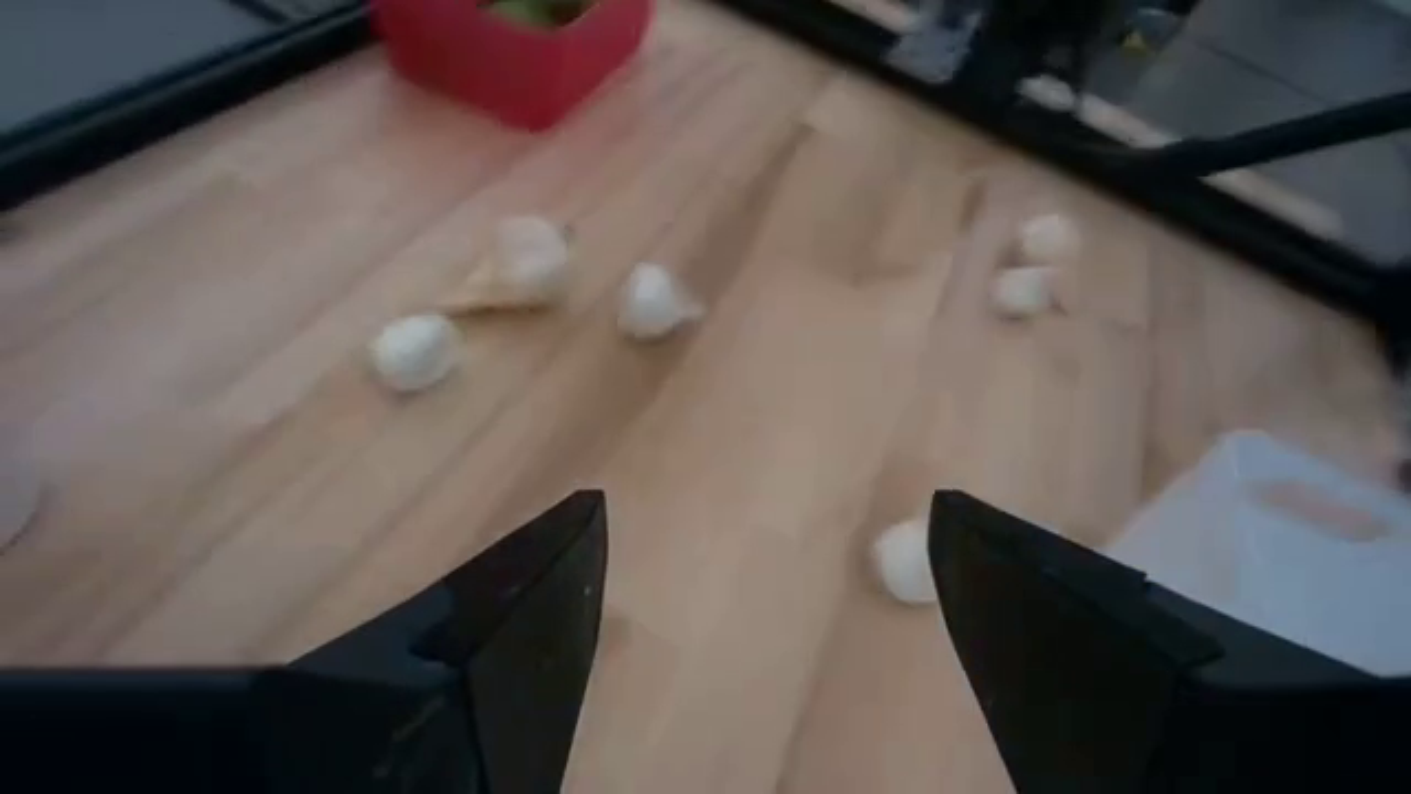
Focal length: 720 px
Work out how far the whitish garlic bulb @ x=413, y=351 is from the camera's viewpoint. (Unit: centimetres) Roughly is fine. About 28 cm
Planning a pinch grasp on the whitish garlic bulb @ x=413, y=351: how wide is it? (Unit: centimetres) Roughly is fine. About 4 cm
